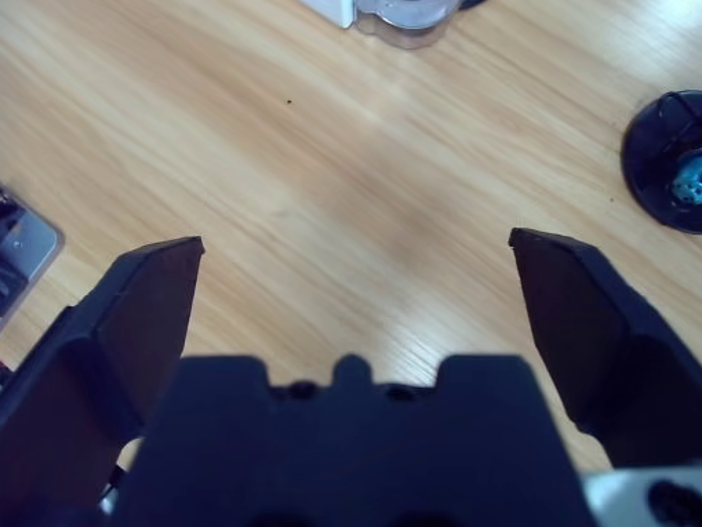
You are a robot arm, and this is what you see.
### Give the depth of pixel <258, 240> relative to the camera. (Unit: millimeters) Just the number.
320

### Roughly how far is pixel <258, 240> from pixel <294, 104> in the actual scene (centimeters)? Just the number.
11.4

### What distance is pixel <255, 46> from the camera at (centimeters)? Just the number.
33.5

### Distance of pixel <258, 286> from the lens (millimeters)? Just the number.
317

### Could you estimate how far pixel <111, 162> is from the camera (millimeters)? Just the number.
333

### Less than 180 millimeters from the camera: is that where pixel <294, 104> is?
No

